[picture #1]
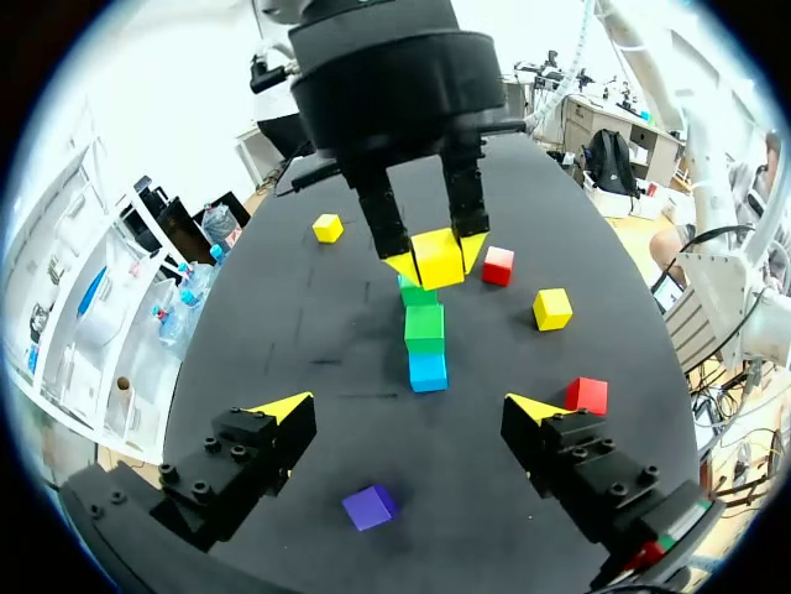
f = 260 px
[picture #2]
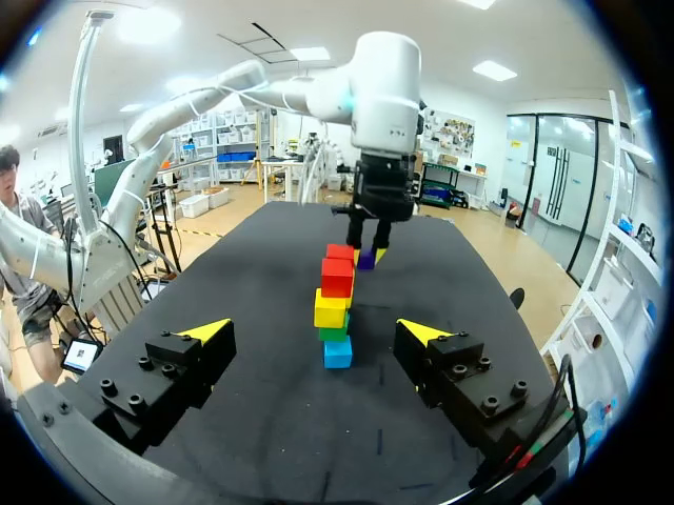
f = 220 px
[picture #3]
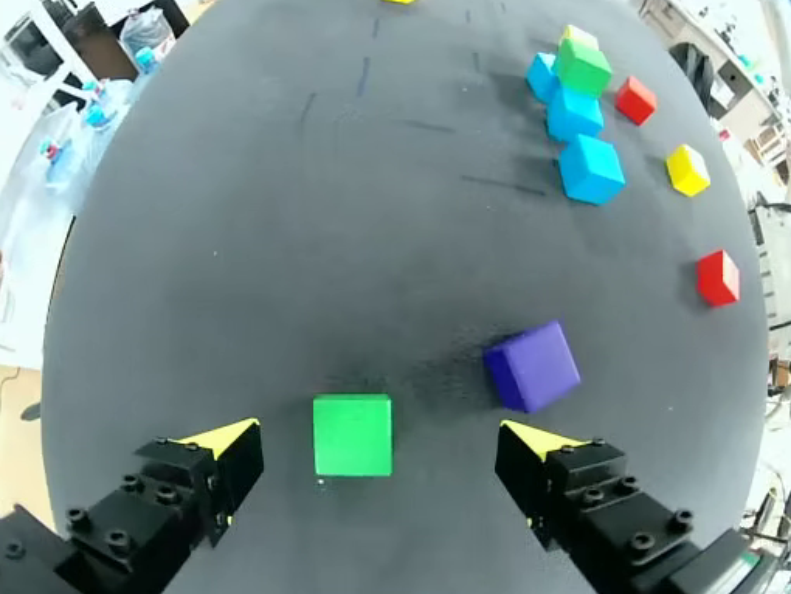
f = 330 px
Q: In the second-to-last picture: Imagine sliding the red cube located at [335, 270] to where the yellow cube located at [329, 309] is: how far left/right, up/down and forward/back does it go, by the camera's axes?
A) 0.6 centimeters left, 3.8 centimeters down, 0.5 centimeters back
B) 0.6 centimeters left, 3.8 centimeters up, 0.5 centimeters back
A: A
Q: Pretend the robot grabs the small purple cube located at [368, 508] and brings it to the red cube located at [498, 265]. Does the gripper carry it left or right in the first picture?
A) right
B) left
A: A
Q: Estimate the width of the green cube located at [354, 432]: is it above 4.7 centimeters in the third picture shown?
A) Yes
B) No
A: B
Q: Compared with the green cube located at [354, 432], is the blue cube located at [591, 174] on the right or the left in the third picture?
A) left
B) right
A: B
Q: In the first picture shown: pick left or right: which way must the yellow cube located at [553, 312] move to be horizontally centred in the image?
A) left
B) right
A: A
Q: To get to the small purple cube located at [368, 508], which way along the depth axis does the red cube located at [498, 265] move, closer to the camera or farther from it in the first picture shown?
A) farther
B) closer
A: B
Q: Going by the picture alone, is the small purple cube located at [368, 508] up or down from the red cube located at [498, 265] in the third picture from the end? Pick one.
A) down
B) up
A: A
